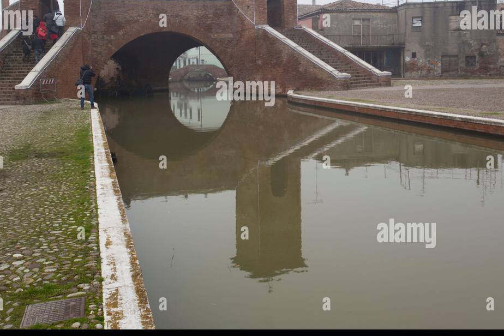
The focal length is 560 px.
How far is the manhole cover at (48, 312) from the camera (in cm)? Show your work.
Edges: (22, 317), (84, 307)
Real span ≈ 31.1 cm
Apparent span = sqrt((84 - 22)^2 + (317 - 307)^2) = 63 px
Distance from the camera = focal length * real span / apparent span = 560 * 31.1 / 63 = 276.4 cm
